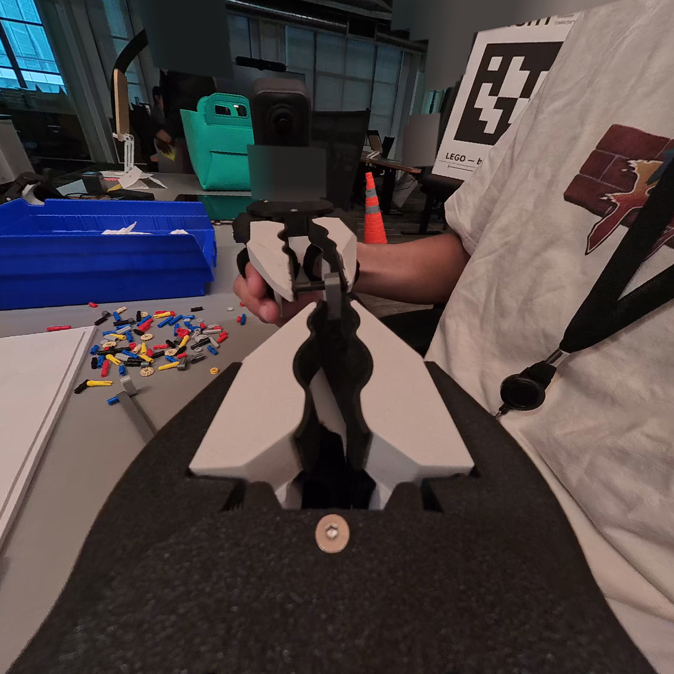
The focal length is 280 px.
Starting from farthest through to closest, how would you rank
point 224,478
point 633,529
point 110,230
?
1. point 110,230
2. point 633,529
3. point 224,478

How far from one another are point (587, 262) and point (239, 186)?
1.30 metres

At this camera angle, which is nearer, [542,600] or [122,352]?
[542,600]

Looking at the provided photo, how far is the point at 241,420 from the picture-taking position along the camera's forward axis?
0.247ft

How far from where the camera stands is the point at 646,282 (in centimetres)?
18.3

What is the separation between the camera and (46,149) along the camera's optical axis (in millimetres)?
4297

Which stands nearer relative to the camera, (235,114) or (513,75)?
(513,75)

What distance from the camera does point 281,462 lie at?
0.07 meters

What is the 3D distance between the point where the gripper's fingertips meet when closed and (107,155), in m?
7.06

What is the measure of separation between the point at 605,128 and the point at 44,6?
757.4 cm

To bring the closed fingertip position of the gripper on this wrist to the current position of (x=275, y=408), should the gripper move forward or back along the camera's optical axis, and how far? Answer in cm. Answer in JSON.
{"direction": "back", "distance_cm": 7.4}

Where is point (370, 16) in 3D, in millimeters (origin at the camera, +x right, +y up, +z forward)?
(537, 5074, 4479)

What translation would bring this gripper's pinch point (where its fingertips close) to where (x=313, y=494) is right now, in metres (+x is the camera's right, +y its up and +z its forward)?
(-0.018, -0.135, 0.064)

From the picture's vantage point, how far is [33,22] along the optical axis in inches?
163.11

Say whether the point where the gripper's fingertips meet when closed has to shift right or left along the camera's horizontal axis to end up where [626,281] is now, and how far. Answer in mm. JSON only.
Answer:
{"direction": "right", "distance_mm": 198}

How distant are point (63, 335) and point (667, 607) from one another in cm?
59.0

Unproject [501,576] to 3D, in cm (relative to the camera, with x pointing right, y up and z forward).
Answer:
(2.6, -3.8, 4.5)

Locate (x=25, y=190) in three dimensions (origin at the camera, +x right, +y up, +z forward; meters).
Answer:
(-0.653, 0.307, 0.592)

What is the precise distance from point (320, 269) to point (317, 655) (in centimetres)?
22.7

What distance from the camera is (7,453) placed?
0.22 meters

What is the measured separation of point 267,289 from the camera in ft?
0.76

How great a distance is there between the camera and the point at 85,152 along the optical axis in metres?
4.72

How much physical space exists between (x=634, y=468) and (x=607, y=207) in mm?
186

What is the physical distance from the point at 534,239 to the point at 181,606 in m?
0.32

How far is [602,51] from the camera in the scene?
0.762 ft

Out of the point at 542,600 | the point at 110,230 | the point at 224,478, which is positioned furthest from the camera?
the point at 110,230

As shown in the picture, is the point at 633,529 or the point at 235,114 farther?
the point at 235,114
